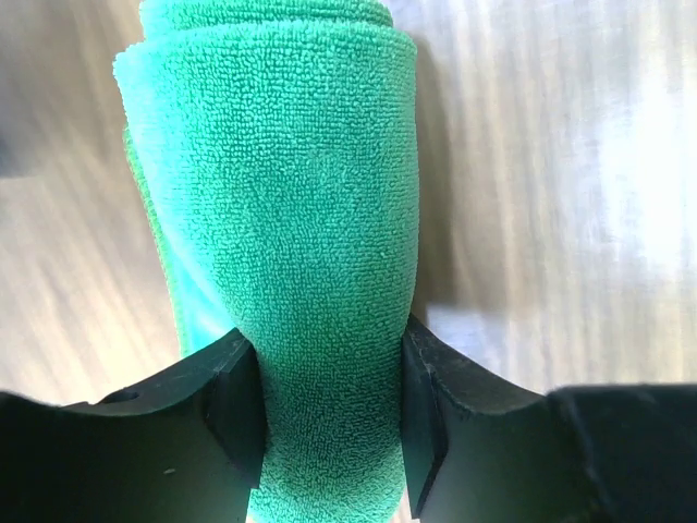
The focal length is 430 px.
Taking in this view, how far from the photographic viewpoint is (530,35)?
0.390 feet

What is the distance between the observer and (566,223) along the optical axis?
0.441ft

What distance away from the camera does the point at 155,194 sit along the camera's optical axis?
10.9cm

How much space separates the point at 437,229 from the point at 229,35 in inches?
3.46

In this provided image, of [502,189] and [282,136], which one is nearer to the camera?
[282,136]

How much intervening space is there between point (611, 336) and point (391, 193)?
0.097 metres

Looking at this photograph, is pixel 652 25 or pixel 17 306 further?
pixel 17 306

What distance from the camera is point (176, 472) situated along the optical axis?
0.064 m

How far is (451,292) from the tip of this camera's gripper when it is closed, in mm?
43

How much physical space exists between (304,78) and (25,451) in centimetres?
7.9

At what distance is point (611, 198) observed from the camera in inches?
5.05

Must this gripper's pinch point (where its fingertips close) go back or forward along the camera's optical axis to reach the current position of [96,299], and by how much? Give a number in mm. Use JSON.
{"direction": "forward", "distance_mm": 59}

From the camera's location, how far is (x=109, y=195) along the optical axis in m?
0.183

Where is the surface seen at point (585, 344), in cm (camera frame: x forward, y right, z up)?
(14.7, 8.1, -2.7)

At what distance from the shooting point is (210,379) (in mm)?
83

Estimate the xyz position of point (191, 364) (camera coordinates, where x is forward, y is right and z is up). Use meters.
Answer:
(0.093, -0.035, -0.021)

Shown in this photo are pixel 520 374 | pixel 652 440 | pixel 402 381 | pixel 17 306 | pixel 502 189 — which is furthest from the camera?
pixel 17 306

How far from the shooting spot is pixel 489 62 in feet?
0.408

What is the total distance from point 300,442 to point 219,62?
0.095m

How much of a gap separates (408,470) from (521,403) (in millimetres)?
50

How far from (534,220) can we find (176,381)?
11.4 centimetres

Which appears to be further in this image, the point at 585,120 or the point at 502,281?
the point at 502,281

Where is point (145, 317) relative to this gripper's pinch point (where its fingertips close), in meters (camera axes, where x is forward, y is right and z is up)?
(0.054, -0.093, -0.008)

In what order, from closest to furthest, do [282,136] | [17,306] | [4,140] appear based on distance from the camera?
[282,136]
[4,140]
[17,306]

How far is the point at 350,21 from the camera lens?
0.096m

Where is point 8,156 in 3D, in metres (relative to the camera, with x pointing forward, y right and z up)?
(0.191, -0.156, 0.050)

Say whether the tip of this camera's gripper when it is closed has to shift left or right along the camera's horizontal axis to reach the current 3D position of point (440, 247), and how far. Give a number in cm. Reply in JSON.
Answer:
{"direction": "right", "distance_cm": 3.7}
